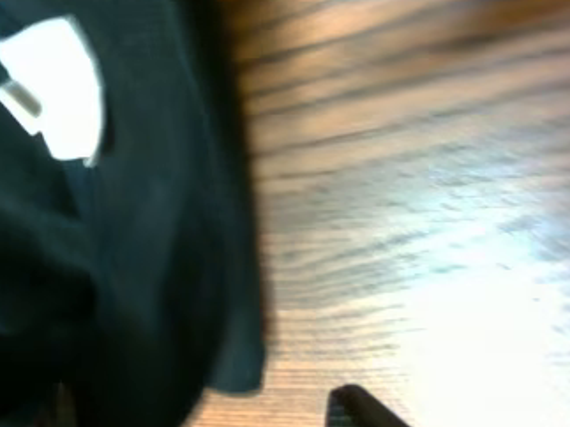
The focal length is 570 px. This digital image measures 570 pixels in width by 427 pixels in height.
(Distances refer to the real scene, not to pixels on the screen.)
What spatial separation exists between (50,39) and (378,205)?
90 mm

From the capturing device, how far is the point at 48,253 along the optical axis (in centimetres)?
17.3

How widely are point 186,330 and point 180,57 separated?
8.5 cm

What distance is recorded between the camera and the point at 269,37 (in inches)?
5.00

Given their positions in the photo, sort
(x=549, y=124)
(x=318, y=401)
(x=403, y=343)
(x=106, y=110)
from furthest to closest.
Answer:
(x=318, y=401) → (x=403, y=343) → (x=106, y=110) → (x=549, y=124)

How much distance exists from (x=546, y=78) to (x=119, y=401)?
0.490 feet

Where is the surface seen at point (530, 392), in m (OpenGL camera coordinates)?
(0.062, -0.046, -0.159)

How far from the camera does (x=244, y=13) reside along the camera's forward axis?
12.6cm

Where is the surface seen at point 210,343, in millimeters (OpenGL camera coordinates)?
(-23, -40, -177)

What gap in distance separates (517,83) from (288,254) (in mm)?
69

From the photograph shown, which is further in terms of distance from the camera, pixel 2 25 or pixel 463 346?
pixel 463 346

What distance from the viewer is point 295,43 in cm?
12.6

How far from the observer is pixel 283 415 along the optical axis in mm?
193

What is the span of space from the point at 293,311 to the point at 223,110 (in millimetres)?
63

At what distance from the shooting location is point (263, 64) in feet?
0.428

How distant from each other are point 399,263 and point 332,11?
0.064 m

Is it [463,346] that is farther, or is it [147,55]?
[463,346]

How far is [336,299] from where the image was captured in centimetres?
16.1

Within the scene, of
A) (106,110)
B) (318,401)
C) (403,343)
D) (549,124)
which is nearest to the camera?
(549,124)

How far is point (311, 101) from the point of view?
0.435 feet

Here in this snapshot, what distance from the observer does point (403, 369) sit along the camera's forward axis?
0.550 feet

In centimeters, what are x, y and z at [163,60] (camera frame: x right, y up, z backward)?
(-2.9, 3.6, -13.1)

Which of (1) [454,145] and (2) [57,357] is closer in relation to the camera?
(1) [454,145]
